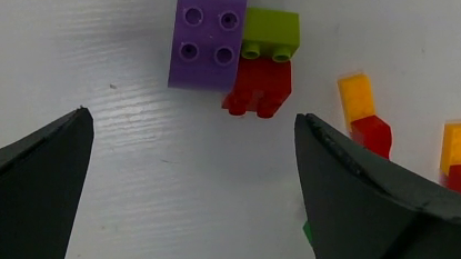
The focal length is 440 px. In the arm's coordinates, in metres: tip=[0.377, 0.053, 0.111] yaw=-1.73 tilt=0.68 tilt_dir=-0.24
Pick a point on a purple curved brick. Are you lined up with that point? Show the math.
Purple curved brick: at (209, 27)
Spot straight below the gripper: (190, 80)
Gap right in the image ≈ 0.009 m
Gap up in the image ≈ 0.026 m
Image right, in the arm's axes = (cos(yaw), sin(yaw)) = (cos(-1.73), sin(-1.73)) = (-0.159, -0.987)
Image up, in the arm's axes = (-sin(yaw), cos(yaw)) = (0.987, -0.159)
Move = gap right × image right + gap up × image up = 0.009 × (-0.159, -0.987) + 0.026 × (0.987, -0.159) = (0.024, -0.013) m
Target = tip + move = (0.377, 0.053) + (0.024, -0.013) = (0.401, 0.040) m
Distance to move = √(0.024² + (-0.013)²) = 0.027 m
Lined up (within 0.02 m)? 0.027 ≥ 0.02, so no
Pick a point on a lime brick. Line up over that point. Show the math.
Lime brick: at (270, 32)
Spot straight below the gripper: (190, 80)
Gap right in the image ≈ 0.041 m
Gap up in the image ≈ 0.022 m
Image right, in the arm's axes = (cos(yaw), sin(yaw)) = (cos(-1.73), sin(-1.73)) = (-0.159, -0.987)
Image up, in the arm's axes = (-sin(yaw), cos(yaw)) = (0.987, -0.159)
Move = gap right × image right + gap up × image up = 0.041 × (-0.159, -0.987) + 0.022 × (0.987, -0.159) = (0.015, -0.044) m
Target = tip + move = (0.377, 0.053) + (0.015, -0.044) = (0.392, 0.009) m
Distance to move = √(0.015² + (-0.044)²) = 0.046 m
Lined up already (within 0.02 m)? 0.046 ≥ 0.02, so no
